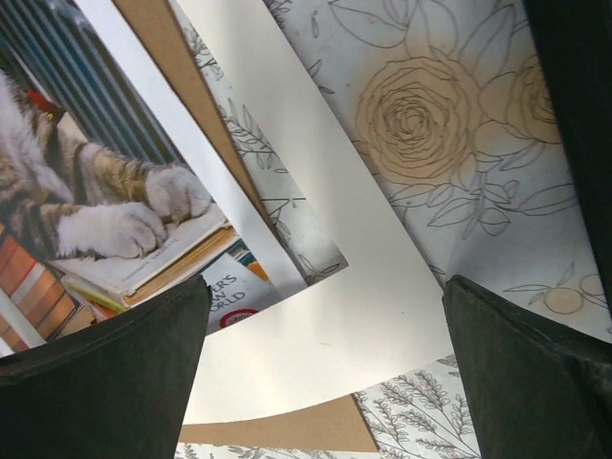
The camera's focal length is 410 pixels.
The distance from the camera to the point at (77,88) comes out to 7.3 inches.
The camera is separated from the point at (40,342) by 12.0 inches.
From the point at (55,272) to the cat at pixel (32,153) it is 3.0 inches.
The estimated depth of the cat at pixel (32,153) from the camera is 8.6 inches.
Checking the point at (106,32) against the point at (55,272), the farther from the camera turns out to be the point at (55,272).
